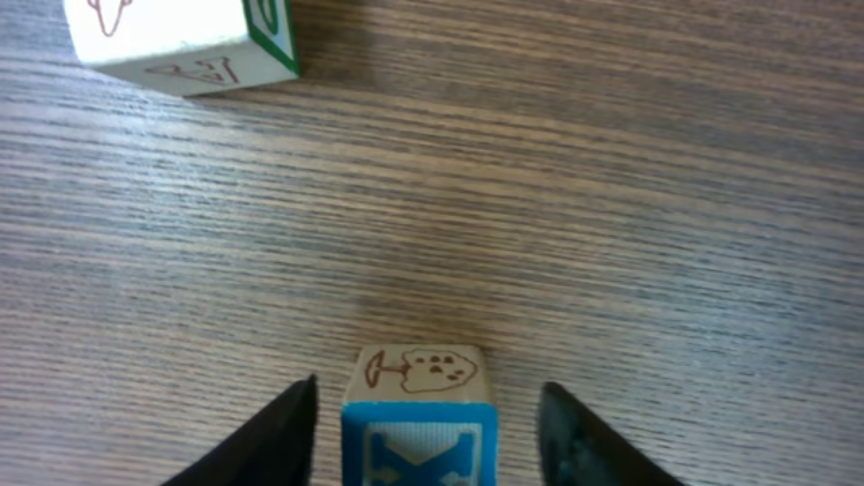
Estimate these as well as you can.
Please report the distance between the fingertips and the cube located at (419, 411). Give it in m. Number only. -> 0.015
